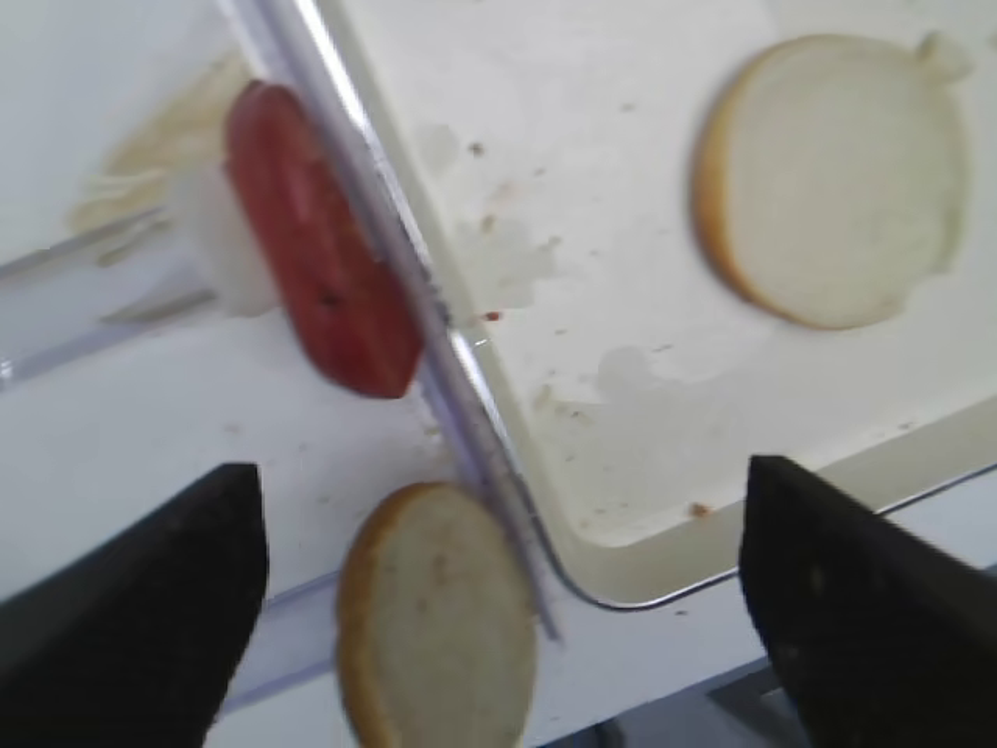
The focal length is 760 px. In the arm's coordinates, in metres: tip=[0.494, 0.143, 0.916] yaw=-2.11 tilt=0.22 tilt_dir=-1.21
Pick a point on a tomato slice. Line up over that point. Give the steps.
Tomato slice: pixel (345, 296)
Spot straight below the gripper: (444, 346)
Error right in the image ≈ -0.028 m
Error up in the image ≈ 0.025 m
Image right, in the arm's axes = (cos(yaw), sin(yaw)) = (cos(-2.11), sin(-2.11)) = (-0.513, -0.858)
Image up, in the arm's axes = (-sin(yaw), cos(yaw)) = (0.858, -0.513)
Move = error right * image right + error up * image up = -0.028 * (-0.513, -0.858) + 0.025 * (0.858, -0.513) = (0.036, 0.011) m
Target = tip + move = (0.494, 0.143) + (0.036, 0.011) = (0.530, 0.154) m
Distance to move = sqrt(0.036^2 + 0.011^2) = 0.038 m
Lined up already (within 0.02 m)? 0.038 >= 0.02, so no
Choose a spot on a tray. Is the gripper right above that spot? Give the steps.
Tray: pixel (514, 136)
Spot straight below the gripper: (444, 346)
Error right in the image ≈ 0.025 m
Error up in the image ≈ 0.066 m
Image right, in the arm's axes = (cos(yaw), sin(yaw)) = (cos(-2.11), sin(-2.11)) = (-0.513, -0.858)
Image up, in the arm's axes = (-sin(yaw), cos(yaw)) = (0.858, -0.513)
Move = error right * image right + error up * image up = 0.025 * (-0.513, -0.858) + 0.066 * (0.858, -0.513) = (0.044, -0.055) m
Target = tip + move = (0.494, 0.143) + (0.044, -0.055) = (0.538, 0.088) m
Distance to move = sqrt(0.044^2 + (-0.055)^2) = 0.070 m
Lined up (within 0.02 m)? 0.070 >= 0.02, so no
